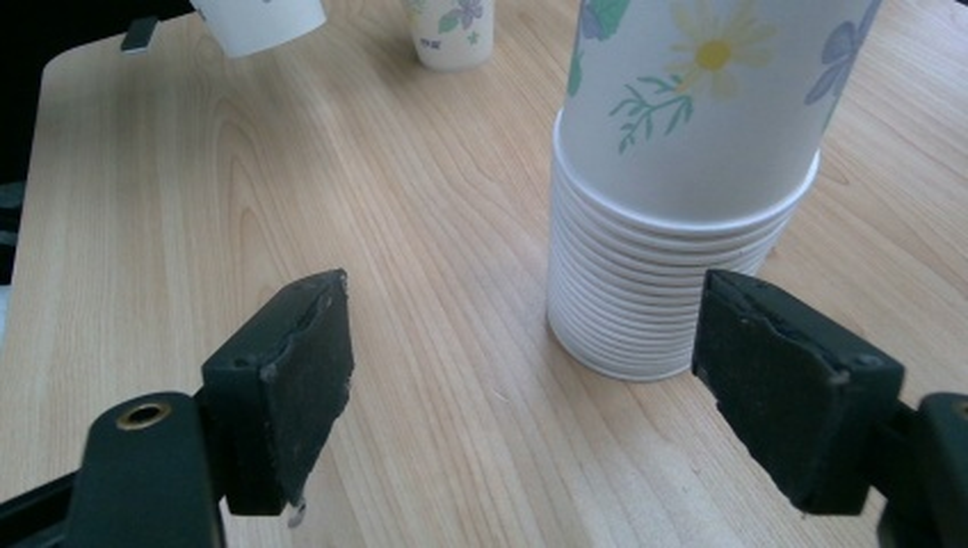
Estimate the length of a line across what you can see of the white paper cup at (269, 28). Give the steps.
Physical size ≈ 4.8 cm
Edge pixels: (208, 28), (313, 28)
Size in pixels = 313 - 208 = 105 px
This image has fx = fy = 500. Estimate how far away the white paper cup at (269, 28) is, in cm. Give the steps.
Depth = focal length · physical size / size in pixels = 500 · 4.8 / 105 = 22.9 cm
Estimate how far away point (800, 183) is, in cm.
12.3
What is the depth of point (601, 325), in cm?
17.4
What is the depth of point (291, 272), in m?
0.246
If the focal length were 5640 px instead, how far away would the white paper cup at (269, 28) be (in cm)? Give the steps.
Depth = focal length · physical size / size in pixels = 5640 · 4.8 / 105 = 257.8 cm
